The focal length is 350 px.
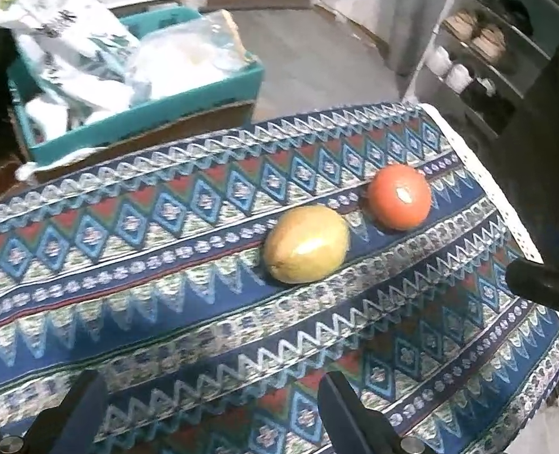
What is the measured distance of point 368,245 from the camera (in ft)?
1.12

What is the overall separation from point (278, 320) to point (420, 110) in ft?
1.20

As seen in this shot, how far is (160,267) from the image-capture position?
27.4cm

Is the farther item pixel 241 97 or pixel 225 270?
pixel 241 97

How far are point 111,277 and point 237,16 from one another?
152.9cm

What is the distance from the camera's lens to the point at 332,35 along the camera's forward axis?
1.45m

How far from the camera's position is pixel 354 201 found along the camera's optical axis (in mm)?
368

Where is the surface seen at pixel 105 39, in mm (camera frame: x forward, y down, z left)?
(422, -295, 239)

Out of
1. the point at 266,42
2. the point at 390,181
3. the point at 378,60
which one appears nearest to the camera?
the point at 390,181

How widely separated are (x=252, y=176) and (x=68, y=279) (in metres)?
0.19

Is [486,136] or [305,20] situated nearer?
[486,136]

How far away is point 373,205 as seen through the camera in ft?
1.11

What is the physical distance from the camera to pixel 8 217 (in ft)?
0.79

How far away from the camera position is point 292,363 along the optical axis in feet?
0.85

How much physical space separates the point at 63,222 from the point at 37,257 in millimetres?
39

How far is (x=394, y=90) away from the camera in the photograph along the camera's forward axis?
127.2cm

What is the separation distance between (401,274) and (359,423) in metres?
0.27

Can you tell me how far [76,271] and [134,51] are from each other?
1.102 feet

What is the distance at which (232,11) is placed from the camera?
142.9 centimetres

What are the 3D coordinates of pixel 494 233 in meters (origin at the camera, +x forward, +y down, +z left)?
(0.375, -0.004, -0.269)

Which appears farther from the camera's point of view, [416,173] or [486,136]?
[486,136]

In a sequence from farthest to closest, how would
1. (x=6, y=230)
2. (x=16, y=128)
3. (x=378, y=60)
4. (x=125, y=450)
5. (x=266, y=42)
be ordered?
(x=378, y=60), (x=266, y=42), (x=16, y=128), (x=6, y=230), (x=125, y=450)

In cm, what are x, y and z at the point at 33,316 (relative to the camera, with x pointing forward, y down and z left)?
(20.8, 6.3, 18.4)
